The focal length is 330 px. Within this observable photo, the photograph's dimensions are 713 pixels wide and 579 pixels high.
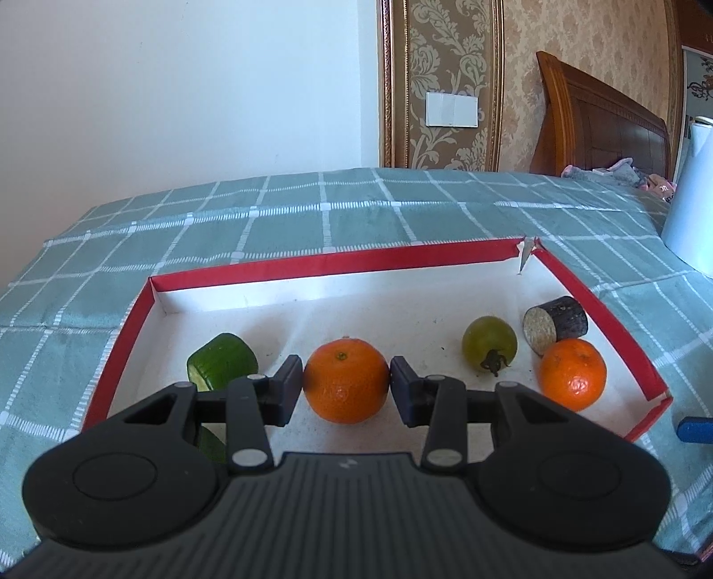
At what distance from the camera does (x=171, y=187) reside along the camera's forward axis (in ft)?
2.215

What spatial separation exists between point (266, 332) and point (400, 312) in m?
0.093

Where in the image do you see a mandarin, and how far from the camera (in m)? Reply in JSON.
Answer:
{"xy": [346, 380], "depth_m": 0.134}

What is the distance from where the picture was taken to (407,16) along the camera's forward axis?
1.879 feet

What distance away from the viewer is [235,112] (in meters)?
0.649

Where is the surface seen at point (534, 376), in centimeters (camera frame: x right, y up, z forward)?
(11.8, -5.9, 17.8)

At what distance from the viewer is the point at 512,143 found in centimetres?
92.8

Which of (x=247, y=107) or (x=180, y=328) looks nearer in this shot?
(x=180, y=328)

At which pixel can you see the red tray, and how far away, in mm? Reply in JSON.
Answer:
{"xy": [285, 266], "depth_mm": 233}

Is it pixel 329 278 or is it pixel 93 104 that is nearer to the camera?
pixel 329 278

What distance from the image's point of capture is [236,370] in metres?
0.159

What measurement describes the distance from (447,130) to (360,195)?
1.604 ft

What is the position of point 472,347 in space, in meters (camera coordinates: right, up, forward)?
(0.071, -0.037, 0.176)

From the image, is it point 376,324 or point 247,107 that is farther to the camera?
point 247,107

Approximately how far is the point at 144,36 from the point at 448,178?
0.707m

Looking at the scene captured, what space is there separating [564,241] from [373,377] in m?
0.327

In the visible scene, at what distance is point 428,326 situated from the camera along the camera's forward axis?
0.717ft

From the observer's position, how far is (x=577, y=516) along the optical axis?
35mm

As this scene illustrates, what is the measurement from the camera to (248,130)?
2.238 ft
